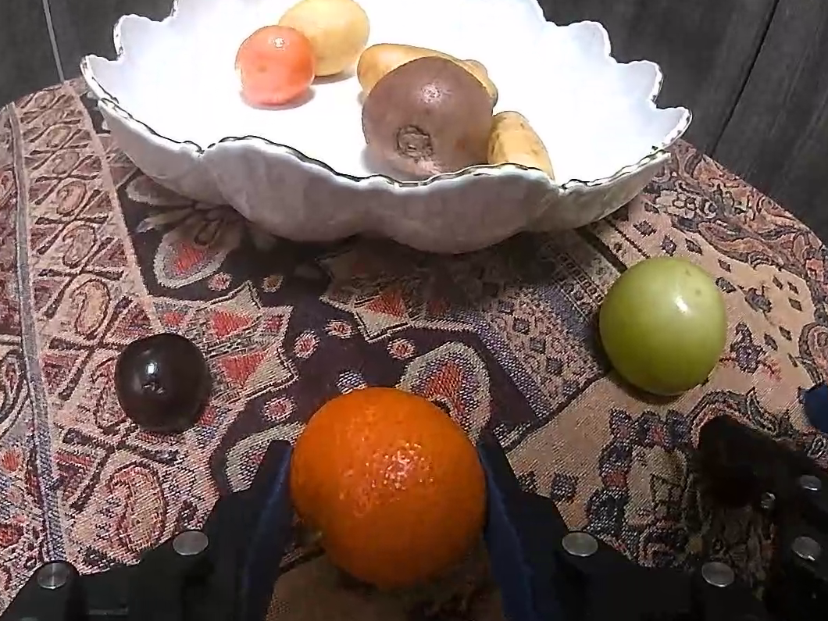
distance from the patterned cloth at pixel (1, 250) to the orange at pixel (387, 476) is roughly 20.7 cm
The real width of the orange at pixel (387, 476) is roughly 3.7 cm.
Relative to the camera, the white scalloped bowl sits at a depth of 11.4 cm.
From the lens, the orange at pixel (387, 476) is about 9.1 cm away.
